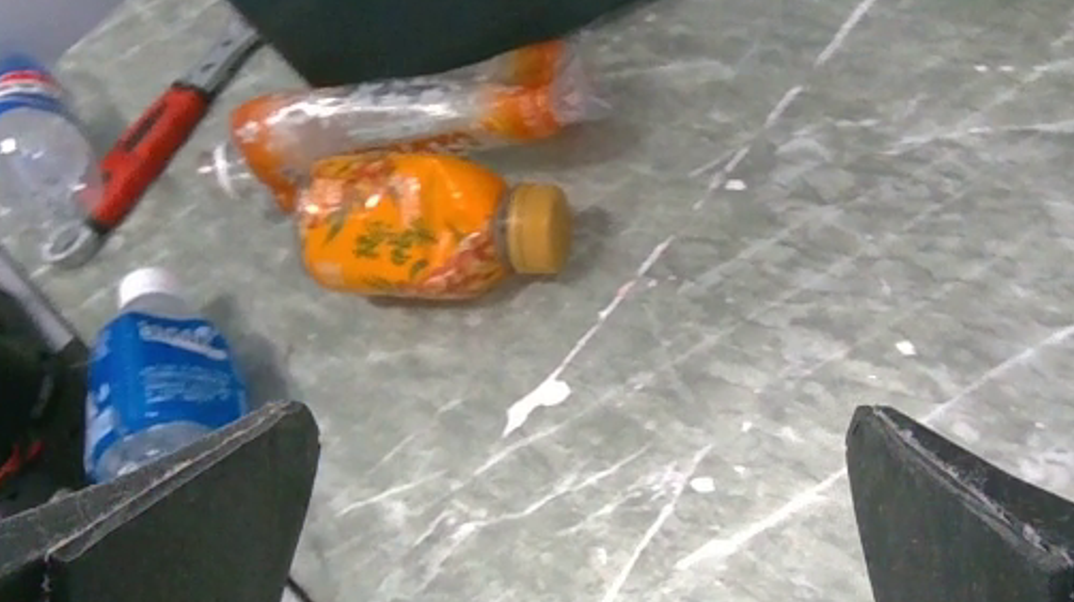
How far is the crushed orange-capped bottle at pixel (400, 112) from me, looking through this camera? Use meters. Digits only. 0.426
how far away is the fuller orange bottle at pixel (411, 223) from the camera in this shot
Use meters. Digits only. 0.403
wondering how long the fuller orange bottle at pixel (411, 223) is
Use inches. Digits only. 4.7
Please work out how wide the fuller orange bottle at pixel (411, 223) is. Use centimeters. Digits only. 6.5
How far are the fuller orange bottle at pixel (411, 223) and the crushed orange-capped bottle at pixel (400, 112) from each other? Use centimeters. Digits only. 5.9
